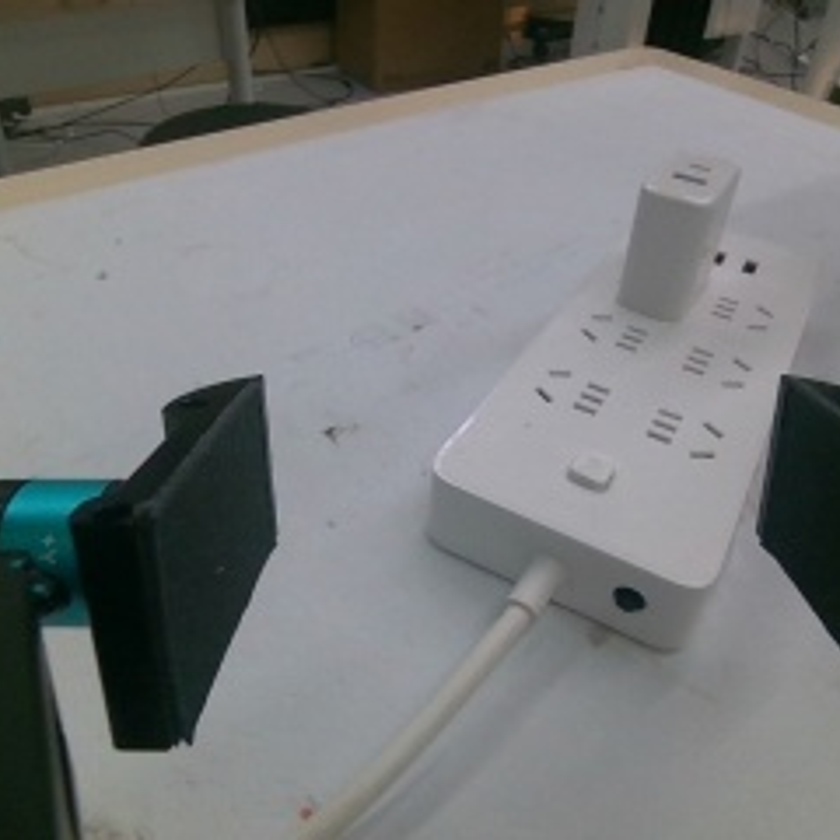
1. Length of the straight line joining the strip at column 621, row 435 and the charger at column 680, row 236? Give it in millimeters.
Roughly 83mm
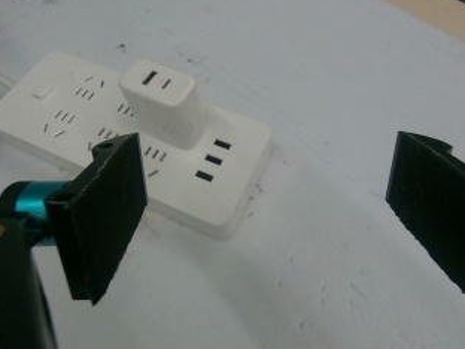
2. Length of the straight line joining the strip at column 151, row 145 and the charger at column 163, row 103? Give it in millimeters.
Roughly 51mm
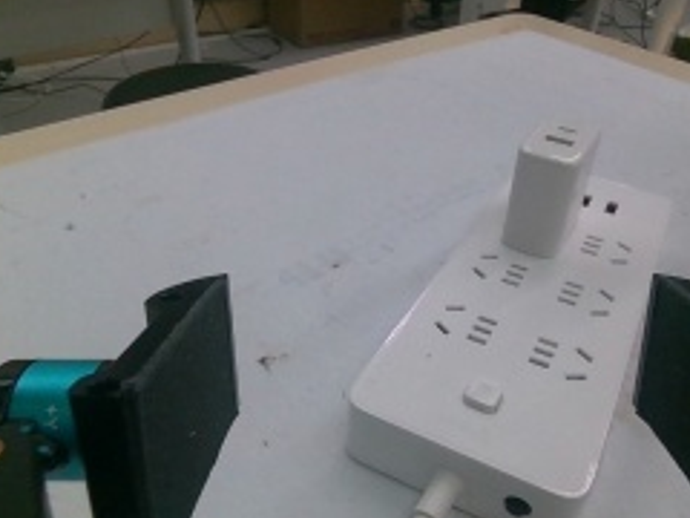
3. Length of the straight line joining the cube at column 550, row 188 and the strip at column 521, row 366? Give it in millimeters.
Roughly 84mm
